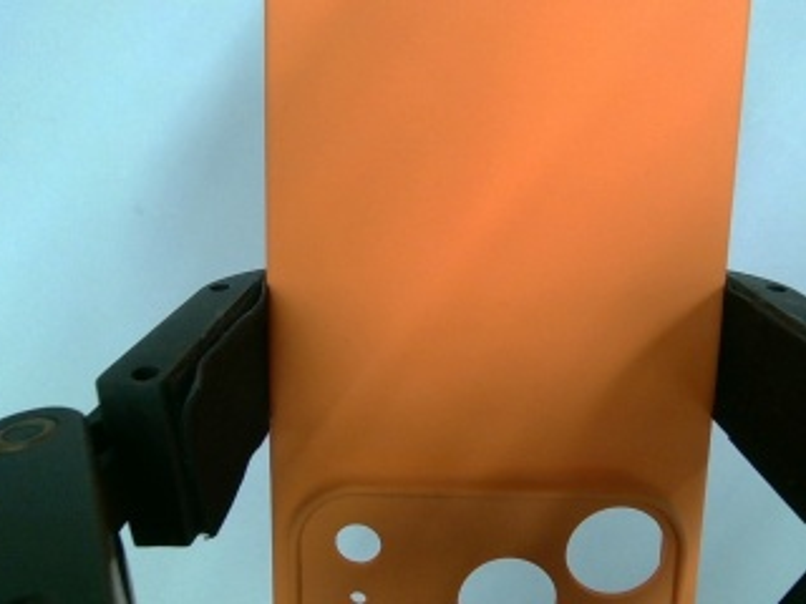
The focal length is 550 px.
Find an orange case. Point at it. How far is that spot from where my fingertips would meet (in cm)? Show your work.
Where the fingertips would meet: pixel (502, 338), depth ~ 11.4 cm
Orange case: pixel (502, 134), depth ~ 8.1 cm
Ahead = object depth - fingertip depth = 8.1 - 11.4 = -3.3 cm
Right of the fingertips ~ -0.3 cm
Down from the fingertips ~ -3.2 cm
Total distance = sqrt(ahead**2 + right**2 + down**2) = sqrt((-3.3)**2 + (-0.3)**2 + (-3.2)**2) = 4.6 cm
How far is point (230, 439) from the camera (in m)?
0.075
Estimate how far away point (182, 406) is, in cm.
6.5
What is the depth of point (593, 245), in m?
0.084
